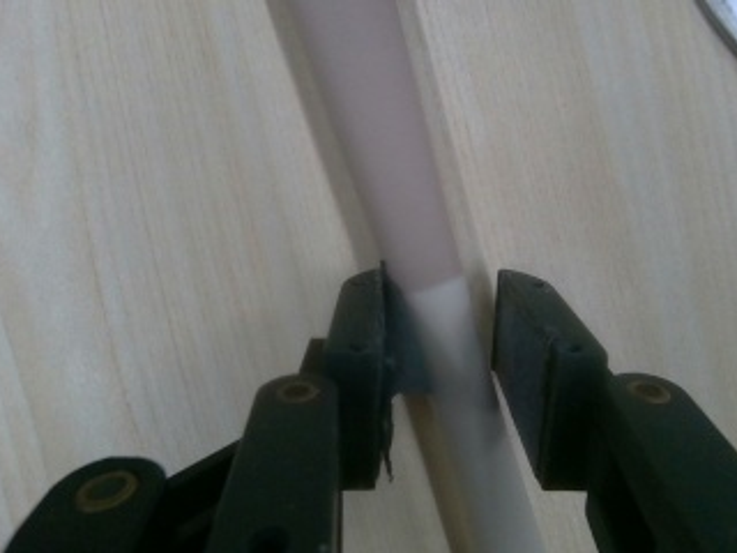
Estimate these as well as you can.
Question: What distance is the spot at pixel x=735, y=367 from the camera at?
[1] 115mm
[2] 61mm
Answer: 1

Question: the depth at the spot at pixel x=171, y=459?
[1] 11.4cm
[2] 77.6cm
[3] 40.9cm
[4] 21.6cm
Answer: 1

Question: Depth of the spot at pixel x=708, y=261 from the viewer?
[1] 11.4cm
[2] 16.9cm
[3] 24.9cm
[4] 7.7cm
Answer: 1

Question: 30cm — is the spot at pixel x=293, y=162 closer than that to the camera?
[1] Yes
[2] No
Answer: 1

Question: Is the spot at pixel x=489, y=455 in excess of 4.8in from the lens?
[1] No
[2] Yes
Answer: 1

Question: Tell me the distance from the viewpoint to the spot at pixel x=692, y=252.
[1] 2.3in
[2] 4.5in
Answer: 2

